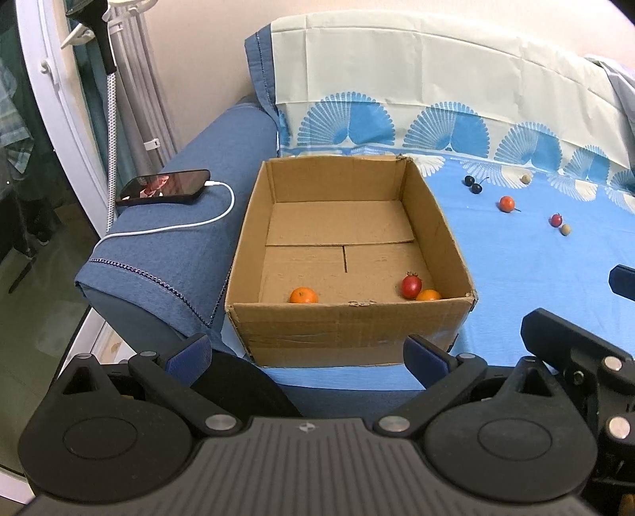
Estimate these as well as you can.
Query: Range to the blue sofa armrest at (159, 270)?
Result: Around 0.330 metres
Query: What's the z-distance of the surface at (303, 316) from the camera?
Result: Around 0.311 metres
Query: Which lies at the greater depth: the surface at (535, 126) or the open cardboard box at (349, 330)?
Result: The surface at (535, 126)
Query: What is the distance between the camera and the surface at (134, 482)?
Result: Around 0.035 metres
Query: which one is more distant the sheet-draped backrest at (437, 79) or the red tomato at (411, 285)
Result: The sheet-draped backrest
